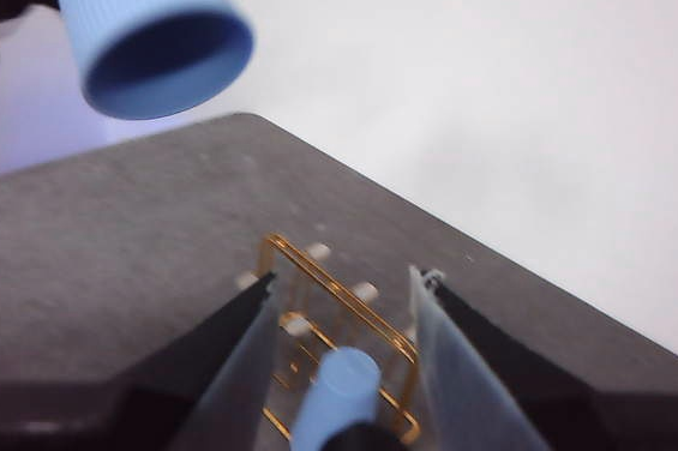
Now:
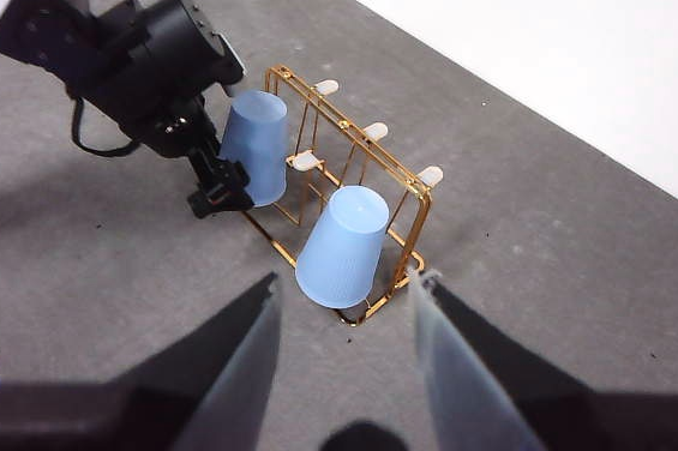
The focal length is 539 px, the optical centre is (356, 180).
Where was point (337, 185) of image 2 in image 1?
[331, 347]
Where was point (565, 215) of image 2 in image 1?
hidden
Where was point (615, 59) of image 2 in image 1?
[586, 216]
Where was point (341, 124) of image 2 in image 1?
[330, 286]
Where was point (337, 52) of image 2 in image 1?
[330, 213]
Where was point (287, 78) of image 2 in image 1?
[280, 245]
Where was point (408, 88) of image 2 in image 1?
[397, 245]
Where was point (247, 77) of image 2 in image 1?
[246, 240]
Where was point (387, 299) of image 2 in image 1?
out of view
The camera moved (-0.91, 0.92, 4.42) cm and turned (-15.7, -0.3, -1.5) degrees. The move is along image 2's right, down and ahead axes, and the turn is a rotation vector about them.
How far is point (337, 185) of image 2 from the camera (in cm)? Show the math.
Match in image 1: (331, 347)
Lens distortion: small
Corrected for the turn = (331, 347) rotated by (15.7, 0.3, 1.5) degrees = (333, 194)
Disparity in y = 194 - 185 = 9 px, too small to triangulate
Estimated depth ≈ 68.4 cm
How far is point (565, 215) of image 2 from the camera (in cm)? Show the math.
Match in image 1: hidden, so can't triangulate
Estimated depth ≈ 73.8 cm
